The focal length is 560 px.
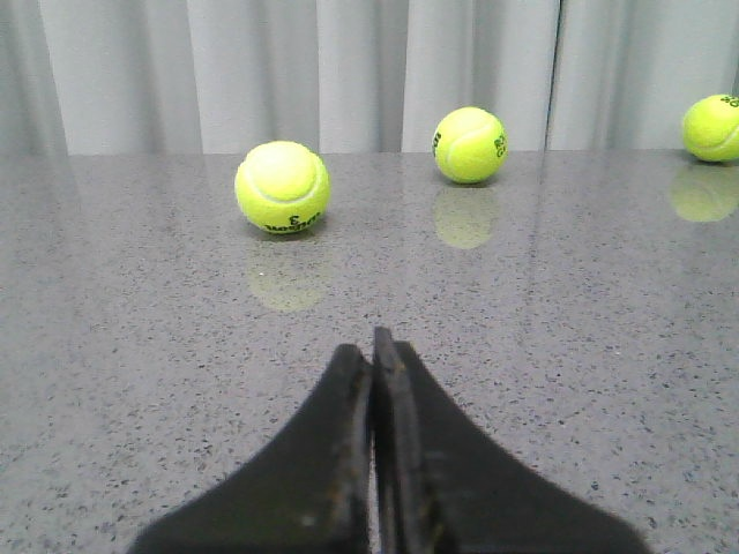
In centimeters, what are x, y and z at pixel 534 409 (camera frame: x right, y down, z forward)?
(6.9, 6.6, 23.9)

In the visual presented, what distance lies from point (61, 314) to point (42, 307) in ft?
0.06

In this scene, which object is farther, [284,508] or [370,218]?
[370,218]

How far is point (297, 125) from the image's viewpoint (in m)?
0.66

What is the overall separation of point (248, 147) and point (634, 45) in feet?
1.46

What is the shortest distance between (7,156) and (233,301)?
1.647ft

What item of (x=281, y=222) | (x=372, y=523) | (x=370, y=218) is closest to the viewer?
(x=372, y=523)

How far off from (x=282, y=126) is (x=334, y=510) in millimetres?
633

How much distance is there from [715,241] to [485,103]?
31.8cm

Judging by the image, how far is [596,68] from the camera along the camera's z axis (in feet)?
2.02

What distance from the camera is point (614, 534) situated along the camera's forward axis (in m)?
0.06

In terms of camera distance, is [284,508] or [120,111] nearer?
[284,508]

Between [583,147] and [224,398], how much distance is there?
1.753ft

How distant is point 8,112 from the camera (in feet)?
2.14

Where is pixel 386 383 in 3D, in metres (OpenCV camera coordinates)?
(0.003, 0.024, 0.103)

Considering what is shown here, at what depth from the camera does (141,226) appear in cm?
45.5

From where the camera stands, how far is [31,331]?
1.023 feet

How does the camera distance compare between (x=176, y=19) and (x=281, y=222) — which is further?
(x=176, y=19)

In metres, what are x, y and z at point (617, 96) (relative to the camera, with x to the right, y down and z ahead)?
(0.279, -0.176, 0.646)

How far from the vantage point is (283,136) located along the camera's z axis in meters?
0.67

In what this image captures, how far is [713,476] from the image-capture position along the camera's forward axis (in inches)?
7.98

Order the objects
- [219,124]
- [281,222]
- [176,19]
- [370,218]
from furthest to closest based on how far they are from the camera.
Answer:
[219,124] > [176,19] > [370,218] > [281,222]

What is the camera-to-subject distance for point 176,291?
13.78 inches
